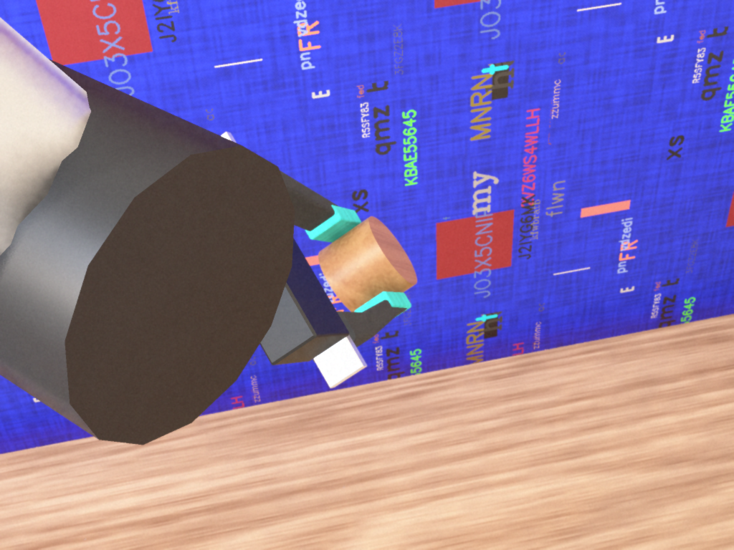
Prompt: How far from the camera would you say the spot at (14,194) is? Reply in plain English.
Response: Looks like 32.0 centimeters.

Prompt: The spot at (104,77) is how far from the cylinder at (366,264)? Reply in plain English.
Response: It comes to 25.8 centimeters.

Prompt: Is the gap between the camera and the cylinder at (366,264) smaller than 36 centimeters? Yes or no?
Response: no

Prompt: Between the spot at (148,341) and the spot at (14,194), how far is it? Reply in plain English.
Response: ~6.0 centimeters

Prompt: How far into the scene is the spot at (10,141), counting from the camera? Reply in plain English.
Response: The depth is 31.5 centimeters.

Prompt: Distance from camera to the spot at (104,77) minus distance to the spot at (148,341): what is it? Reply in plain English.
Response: By about 43.0 centimeters.

